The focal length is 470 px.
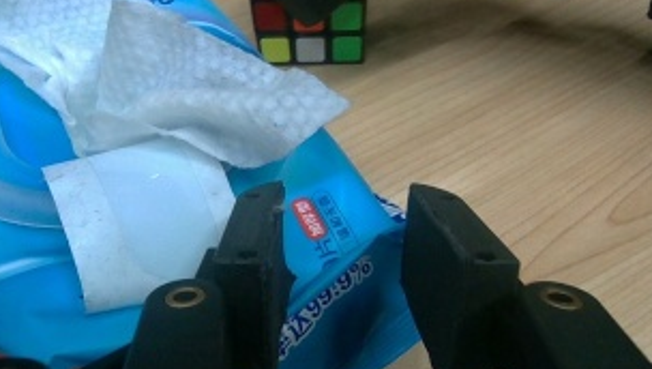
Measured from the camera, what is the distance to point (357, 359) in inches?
4.99

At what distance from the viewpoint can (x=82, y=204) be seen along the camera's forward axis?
10.0 centimetres

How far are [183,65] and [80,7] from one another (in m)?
0.062

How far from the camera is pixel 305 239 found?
0.122 meters

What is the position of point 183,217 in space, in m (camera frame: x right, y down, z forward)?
(-0.033, 0.008, 0.106)

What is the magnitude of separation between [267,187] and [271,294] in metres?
0.035

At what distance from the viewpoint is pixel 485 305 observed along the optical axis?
0.249ft

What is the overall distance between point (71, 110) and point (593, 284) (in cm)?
18.1

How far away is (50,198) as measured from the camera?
0.108 m

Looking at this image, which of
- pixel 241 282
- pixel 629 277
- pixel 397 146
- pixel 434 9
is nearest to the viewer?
pixel 241 282

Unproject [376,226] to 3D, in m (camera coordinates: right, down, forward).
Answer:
(0.013, 0.011, 0.126)

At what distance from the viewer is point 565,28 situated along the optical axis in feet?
0.896

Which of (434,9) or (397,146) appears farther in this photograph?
(434,9)

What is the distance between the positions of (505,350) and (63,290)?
91 millimetres

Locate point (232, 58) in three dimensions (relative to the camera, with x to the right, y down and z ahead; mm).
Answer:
(-24, -31, 118)

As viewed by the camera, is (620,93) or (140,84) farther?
(620,93)

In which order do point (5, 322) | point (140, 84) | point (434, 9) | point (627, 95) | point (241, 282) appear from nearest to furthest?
point (241, 282) → point (5, 322) → point (140, 84) → point (627, 95) → point (434, 9)

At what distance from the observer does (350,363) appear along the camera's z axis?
12.5 centimetres

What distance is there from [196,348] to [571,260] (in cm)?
16.1

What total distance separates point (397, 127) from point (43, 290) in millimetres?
165

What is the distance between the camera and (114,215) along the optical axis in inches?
3.99

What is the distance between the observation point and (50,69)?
0.134 metres

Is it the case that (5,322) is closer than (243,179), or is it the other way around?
(5,322)
